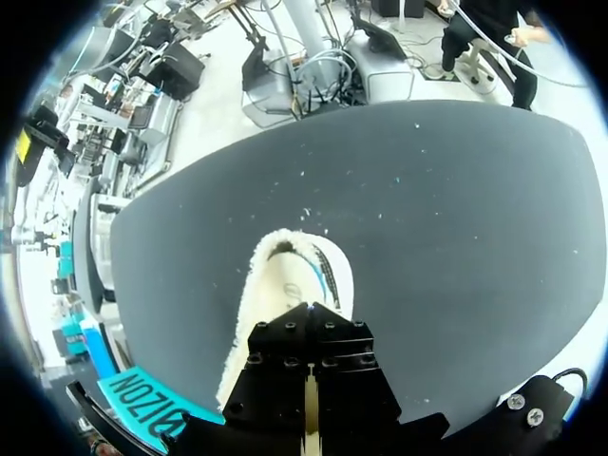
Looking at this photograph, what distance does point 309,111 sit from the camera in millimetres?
850

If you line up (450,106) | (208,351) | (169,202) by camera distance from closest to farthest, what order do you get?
(450,106) → (208,351) → (169,202)

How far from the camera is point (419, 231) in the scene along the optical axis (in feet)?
0.51

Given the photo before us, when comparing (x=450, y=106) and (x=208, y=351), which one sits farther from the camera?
(x=208, y=351)

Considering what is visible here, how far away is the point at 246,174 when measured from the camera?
20.5cm

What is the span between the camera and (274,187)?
19.3 cm

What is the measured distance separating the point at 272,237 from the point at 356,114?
14.8cm

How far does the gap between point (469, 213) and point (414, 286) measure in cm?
8.6

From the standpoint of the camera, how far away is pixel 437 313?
0.14 metres

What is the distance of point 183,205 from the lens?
0.23 meters

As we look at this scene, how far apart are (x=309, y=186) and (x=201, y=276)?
0.543 ft

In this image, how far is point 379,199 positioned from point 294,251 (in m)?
0.09

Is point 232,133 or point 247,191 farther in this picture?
point 232,133

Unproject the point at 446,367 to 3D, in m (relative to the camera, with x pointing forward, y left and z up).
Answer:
(0.133, -0.138, -0.134)

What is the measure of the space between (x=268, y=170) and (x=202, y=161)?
0.11 metres

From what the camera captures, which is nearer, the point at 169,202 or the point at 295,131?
the point at 295,131

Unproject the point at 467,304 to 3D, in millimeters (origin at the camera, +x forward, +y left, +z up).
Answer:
(135, -146, -65)

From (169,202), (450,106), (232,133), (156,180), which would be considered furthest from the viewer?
(156,180)

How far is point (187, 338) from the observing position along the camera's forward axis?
22.4 centimetres

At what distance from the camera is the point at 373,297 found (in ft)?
0.53

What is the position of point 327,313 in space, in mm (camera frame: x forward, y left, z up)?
(96, -9, -40)

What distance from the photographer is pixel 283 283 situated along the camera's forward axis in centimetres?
13.2

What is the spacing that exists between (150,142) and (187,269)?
184.8 centimetres
